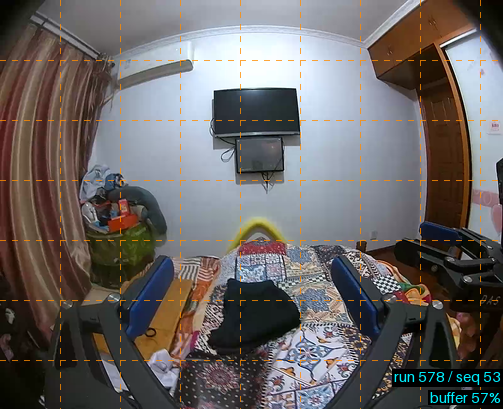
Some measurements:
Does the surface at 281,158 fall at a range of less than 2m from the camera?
Yes

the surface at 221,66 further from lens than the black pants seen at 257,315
Yes

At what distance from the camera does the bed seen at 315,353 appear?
0.32m

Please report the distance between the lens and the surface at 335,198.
1.74m

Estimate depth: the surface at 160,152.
1.60m

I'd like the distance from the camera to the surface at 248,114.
1.53m

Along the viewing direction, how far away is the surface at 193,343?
0.43m

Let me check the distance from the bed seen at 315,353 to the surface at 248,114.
1.64m

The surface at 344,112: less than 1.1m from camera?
No

